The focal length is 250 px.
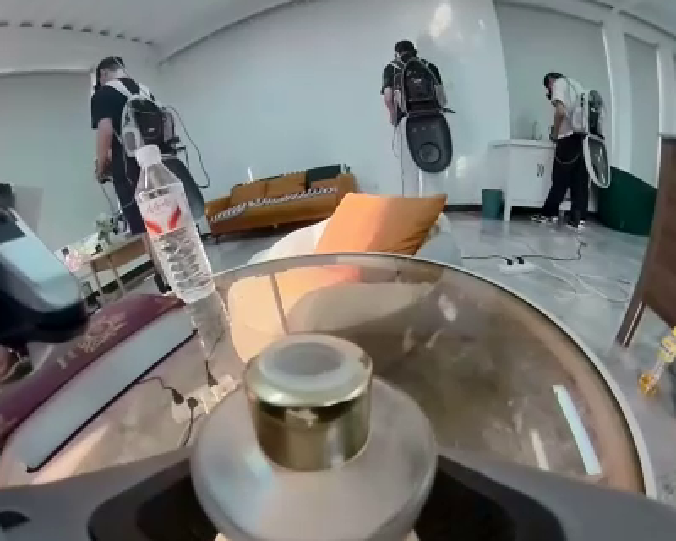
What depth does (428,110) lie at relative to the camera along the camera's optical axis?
68.42 inches

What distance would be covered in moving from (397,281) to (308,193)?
8.759ft

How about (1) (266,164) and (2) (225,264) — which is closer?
(2) (225,264)

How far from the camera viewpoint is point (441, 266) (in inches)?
14.48

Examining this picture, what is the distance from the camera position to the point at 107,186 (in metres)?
2.481

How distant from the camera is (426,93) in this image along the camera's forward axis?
1701mm

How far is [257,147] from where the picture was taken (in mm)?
3308

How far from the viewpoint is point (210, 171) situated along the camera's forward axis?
11.588 feet

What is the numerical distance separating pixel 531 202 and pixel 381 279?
2863 millimetres

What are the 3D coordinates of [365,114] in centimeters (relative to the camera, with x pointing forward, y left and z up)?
(290.6, -34.3, 185.3)

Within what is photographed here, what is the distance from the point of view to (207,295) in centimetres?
37.3

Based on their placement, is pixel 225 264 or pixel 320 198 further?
pixel 320 198

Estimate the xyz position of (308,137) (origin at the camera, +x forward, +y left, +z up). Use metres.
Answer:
(3.150, 0.348, 1.686)

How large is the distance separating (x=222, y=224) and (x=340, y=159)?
1672 mm

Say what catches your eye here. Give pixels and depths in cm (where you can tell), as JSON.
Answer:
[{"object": "bottle", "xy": [173, 235], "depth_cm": 31.9}, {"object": "jar", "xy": [313, 464]}, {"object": "book", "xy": [92, 354], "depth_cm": 16.8}]

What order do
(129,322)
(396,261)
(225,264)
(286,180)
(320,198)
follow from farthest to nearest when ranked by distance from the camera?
(286,180), (320,198), (225,264), (396,261), (129,322)

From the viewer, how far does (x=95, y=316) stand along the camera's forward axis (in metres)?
0.247

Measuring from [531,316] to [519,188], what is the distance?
2.849 metres
